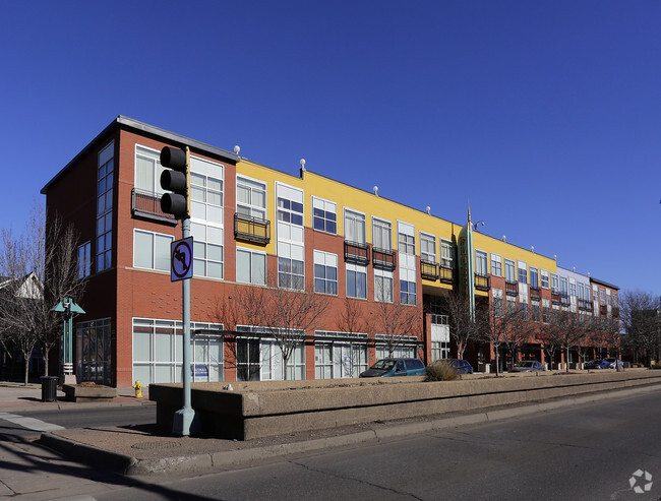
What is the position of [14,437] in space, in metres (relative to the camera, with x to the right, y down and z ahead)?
(-6.08, 3.60, 11.08)

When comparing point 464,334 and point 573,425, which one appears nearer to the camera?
point 573,425

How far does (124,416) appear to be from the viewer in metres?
15.9

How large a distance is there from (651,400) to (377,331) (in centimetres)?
2533

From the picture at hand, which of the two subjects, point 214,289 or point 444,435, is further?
point 214,289

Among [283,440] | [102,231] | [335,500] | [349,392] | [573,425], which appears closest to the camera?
[335,500]

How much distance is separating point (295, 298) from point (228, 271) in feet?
15.6

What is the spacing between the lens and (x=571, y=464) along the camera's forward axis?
8367 millimetres

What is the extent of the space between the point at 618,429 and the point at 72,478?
10.6 metres

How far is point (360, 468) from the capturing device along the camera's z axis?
25.4 ft

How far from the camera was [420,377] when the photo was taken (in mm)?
17906

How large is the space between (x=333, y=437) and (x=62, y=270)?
88.1 ft

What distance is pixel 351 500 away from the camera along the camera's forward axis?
6305 mm

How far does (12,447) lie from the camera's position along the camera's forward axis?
986 cm

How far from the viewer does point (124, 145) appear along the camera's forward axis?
29516 mm

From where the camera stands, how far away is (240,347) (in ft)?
111

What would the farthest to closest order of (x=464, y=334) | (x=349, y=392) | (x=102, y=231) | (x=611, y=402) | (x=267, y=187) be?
(x=464, y=334), (x=267, y=187), (x=102, y=231), (x=611, y=402), (x=349, y=392)

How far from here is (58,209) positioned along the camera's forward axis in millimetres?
37562

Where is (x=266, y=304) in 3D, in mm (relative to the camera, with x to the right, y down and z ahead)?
(-3812, 3233, 34500)

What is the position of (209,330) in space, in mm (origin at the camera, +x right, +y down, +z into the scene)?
(-6530, 4353, 31172)

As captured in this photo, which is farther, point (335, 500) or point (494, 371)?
point (494, 371)

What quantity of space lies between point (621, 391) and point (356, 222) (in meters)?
24.5

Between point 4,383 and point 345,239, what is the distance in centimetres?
2350
